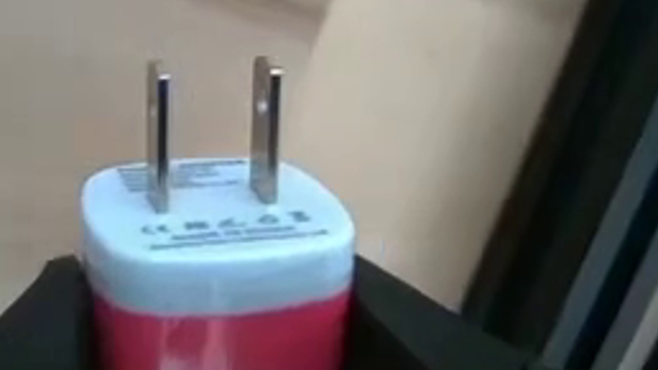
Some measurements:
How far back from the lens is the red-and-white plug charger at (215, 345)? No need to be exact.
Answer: 9 centimeters
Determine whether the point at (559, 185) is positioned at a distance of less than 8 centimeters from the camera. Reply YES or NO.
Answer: NO
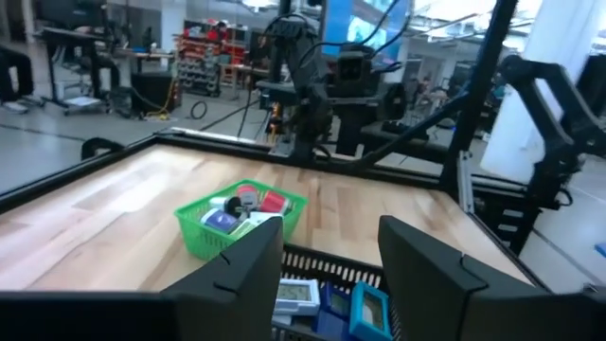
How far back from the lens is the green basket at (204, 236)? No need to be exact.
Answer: 35 centimeters
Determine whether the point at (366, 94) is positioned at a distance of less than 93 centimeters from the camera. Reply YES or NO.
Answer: YES
